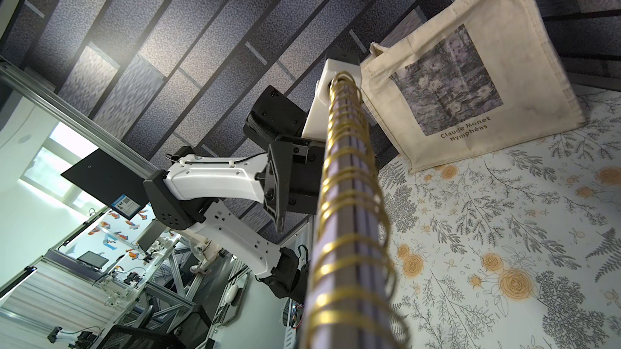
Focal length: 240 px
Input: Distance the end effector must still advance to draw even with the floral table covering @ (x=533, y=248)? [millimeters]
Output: 194mm ahead.
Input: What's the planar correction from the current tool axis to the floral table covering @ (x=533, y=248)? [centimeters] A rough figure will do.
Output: Move 28cm right and 18cm down.
